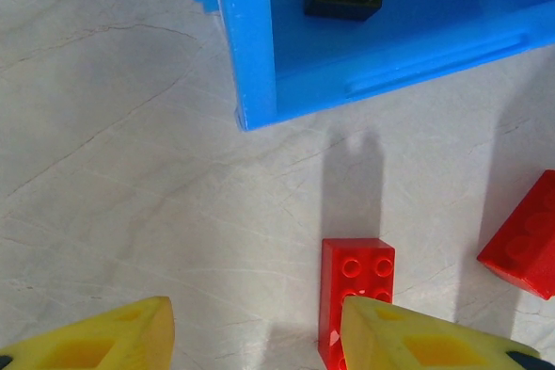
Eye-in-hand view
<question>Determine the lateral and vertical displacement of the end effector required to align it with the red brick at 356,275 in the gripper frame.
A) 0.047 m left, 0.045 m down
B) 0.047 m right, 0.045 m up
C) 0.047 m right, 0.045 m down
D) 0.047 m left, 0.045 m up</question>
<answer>C</answer>
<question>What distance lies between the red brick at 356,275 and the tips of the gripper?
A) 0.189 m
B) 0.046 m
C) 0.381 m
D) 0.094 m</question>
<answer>D</answer>
